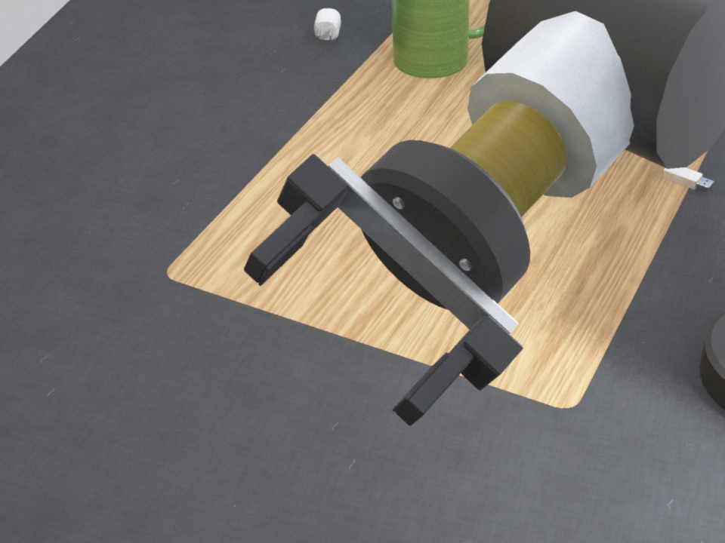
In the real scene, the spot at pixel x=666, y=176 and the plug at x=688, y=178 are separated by 2.2 cm, point to point.
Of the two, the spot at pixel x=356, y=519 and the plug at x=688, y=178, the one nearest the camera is the spot at pixel x=356, y=519.
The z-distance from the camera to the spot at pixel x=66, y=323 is 99.7 cm.
